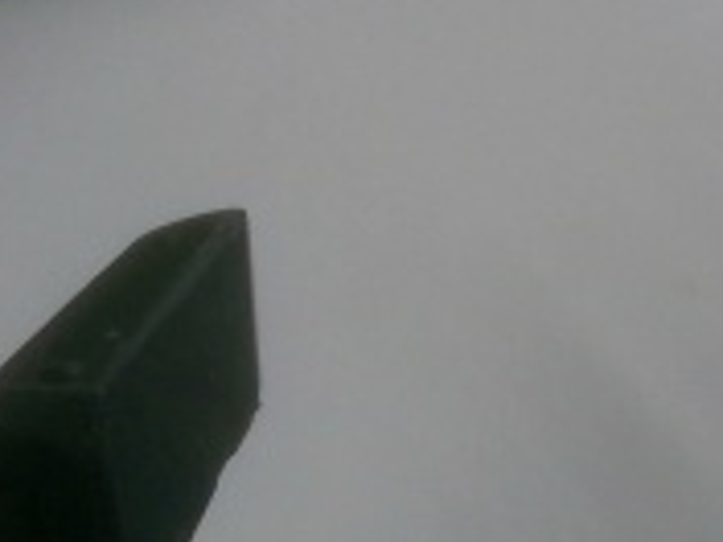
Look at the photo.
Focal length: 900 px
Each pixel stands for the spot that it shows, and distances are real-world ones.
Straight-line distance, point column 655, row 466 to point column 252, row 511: 93 mm.
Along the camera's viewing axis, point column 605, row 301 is 228 mm out.
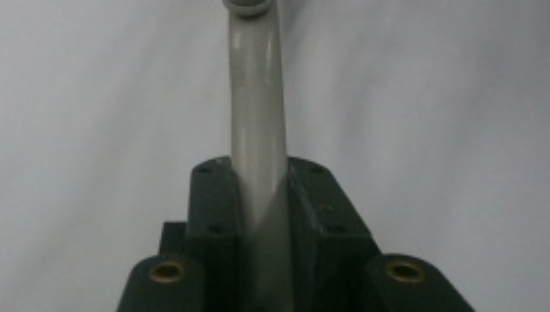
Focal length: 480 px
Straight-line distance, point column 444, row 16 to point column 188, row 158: 180 mm.
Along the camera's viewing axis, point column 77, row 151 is 247 mm out.
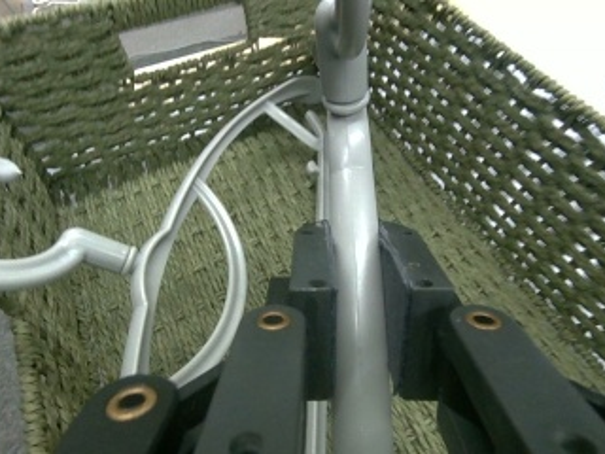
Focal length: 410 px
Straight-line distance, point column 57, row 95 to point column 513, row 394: 283 mm.
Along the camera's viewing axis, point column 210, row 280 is 256 mm out.
